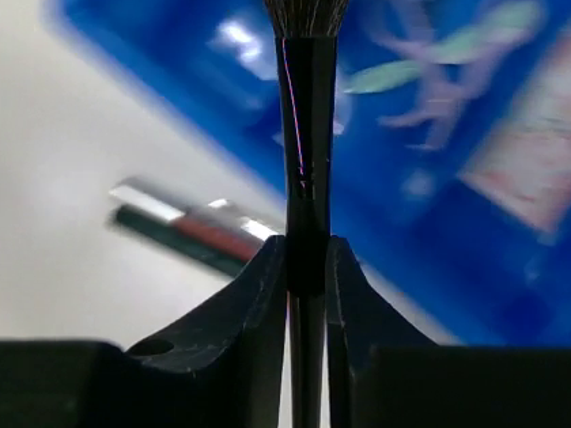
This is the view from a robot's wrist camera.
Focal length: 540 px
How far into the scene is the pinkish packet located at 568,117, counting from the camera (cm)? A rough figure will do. 25 centimeters
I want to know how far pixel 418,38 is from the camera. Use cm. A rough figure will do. 27 centimeters
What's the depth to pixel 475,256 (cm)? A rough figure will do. 28 centimeters
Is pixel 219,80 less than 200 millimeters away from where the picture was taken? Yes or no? No
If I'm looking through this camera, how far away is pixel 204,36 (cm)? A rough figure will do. 29 centimeters
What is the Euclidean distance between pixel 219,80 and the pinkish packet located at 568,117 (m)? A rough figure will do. 0.18 meters
